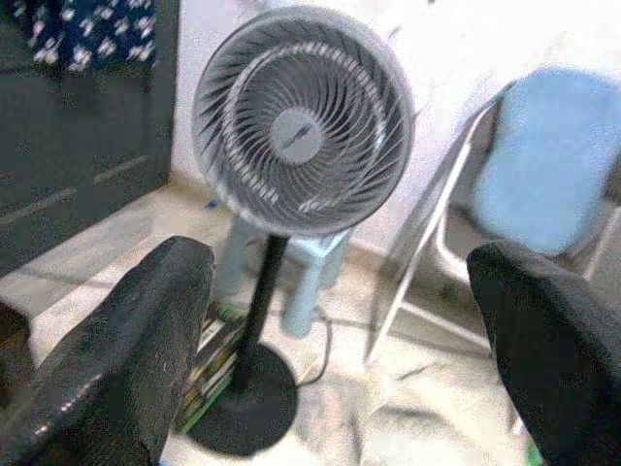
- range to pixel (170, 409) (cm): 7.6
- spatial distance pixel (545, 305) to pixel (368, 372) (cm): 101.9
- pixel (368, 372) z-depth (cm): 101.7
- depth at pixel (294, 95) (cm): 45.4
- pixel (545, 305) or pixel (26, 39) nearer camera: pixel (545, 305)
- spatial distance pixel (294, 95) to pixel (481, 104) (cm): 82.0
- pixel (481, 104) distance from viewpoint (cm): 107.7
